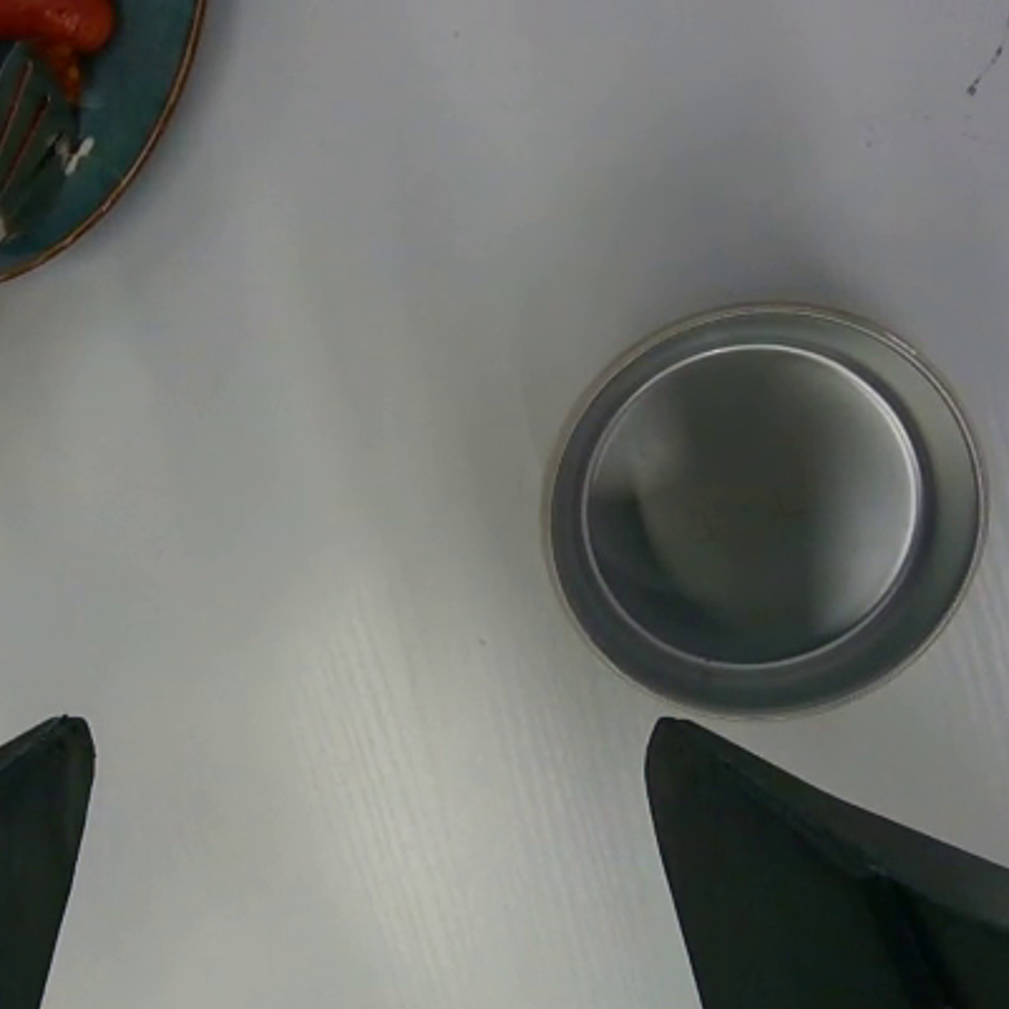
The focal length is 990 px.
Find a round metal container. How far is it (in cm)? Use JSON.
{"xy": [766, 491], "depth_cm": 30.2}
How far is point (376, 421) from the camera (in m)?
0.342
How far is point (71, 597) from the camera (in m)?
0.392
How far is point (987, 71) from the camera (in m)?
0.272
